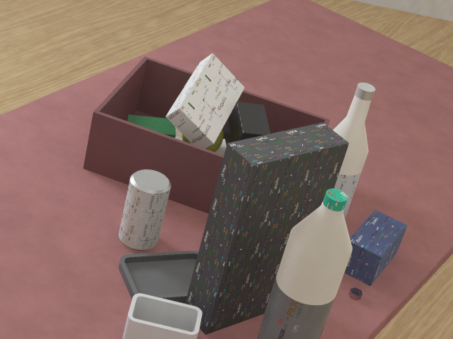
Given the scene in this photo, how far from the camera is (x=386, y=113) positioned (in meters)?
2.305

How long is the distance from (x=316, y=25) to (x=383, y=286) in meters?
1.041

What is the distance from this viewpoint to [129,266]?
64.82 inches

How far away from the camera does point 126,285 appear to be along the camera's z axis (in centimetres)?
160.8

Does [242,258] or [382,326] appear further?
[382,326]

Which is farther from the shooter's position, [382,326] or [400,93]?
[400,93]

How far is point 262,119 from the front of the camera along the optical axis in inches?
73.71

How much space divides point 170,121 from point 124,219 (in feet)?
0.730

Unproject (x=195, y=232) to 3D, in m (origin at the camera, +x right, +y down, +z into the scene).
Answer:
(-0.054, 0.108, 1.768)

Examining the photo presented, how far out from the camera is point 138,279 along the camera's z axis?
5.332 ft

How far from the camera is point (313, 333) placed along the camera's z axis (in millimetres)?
1457

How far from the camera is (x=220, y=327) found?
1.569 m

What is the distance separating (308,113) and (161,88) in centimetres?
29.3

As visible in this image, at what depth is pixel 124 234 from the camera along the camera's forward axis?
1.681m

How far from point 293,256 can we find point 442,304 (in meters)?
1.824

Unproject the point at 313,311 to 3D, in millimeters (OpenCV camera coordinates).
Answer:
(121, 197, 1429)

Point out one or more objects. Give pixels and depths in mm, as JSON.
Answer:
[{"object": "nut", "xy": [355, 294], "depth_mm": 1706}, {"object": "box", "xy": [374, 246], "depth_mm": 1737}]

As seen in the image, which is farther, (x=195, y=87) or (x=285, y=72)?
(x=285, y=72)
